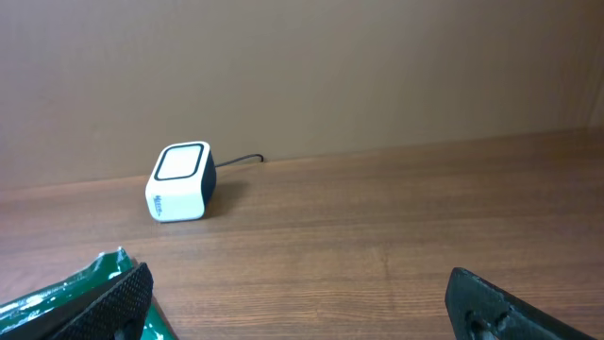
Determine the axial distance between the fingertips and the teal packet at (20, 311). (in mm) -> The teal packet at (20, 311) is 160mm ahead.
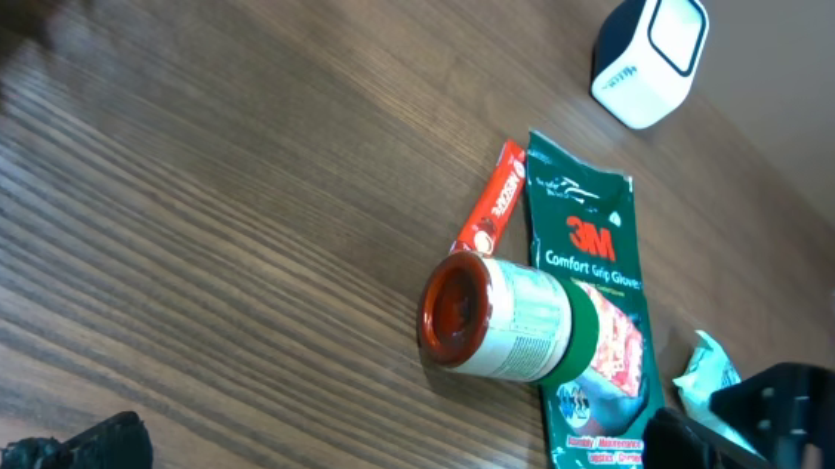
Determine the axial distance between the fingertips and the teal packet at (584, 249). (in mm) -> The teal packet at (584, 249) is 271mm ahead.
